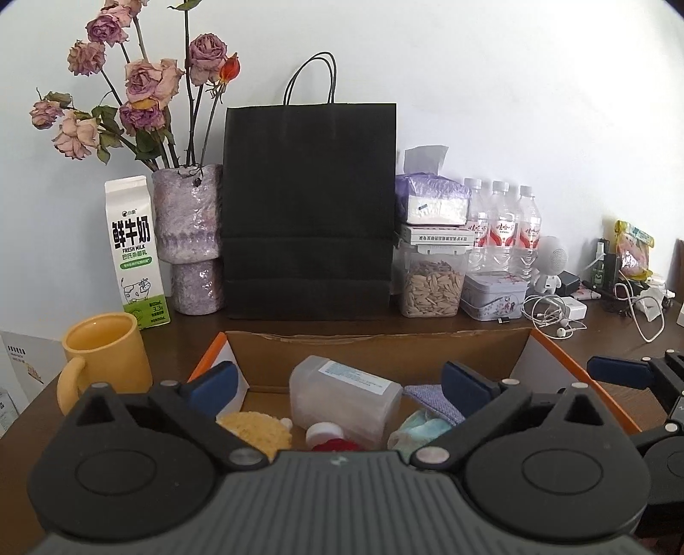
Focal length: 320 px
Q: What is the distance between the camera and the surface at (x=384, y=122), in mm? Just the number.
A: 400
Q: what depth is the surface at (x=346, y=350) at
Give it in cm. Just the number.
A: 29.6
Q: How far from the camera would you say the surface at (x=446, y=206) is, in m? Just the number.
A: 0.428
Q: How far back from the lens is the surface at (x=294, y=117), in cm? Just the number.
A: 41.2
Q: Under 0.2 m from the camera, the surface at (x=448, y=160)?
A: Nope
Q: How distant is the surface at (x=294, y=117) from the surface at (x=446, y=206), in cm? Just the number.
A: 25.3
